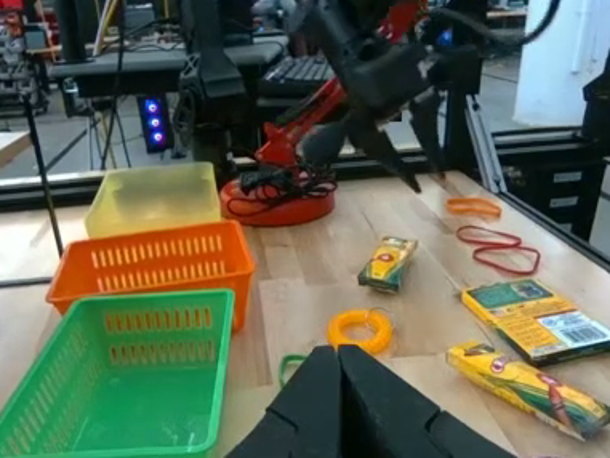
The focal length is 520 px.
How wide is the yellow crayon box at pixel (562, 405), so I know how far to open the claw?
approx. 0.025m
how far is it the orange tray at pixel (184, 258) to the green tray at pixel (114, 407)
approx. 0.169m
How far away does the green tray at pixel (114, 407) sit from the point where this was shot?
approx. 0.345m
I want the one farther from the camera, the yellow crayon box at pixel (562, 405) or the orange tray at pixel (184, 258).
the orange tray
